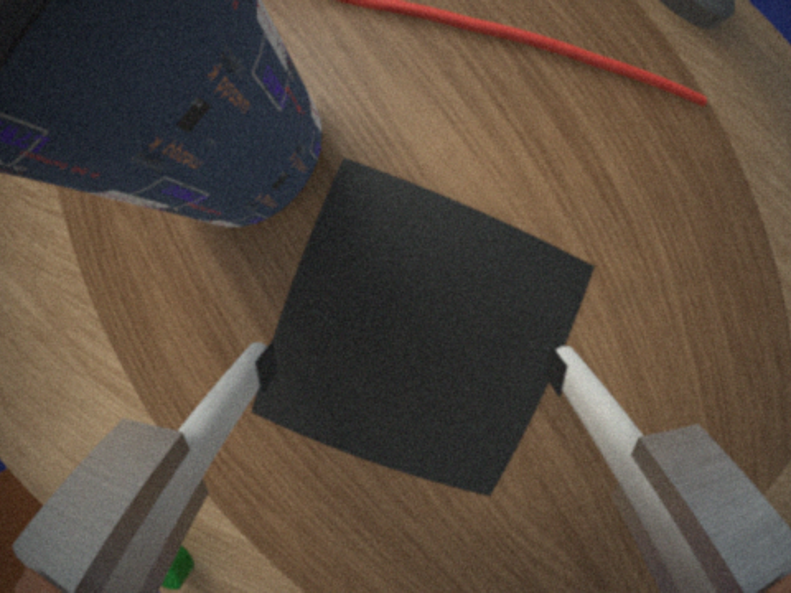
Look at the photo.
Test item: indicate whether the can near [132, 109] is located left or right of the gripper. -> left
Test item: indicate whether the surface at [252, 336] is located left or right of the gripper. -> left
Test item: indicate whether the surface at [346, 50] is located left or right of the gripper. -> left
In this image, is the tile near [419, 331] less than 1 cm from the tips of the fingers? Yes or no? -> no
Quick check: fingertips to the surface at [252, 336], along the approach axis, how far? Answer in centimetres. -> 2.0 cm
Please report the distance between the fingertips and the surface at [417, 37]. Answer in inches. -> 5.3 in
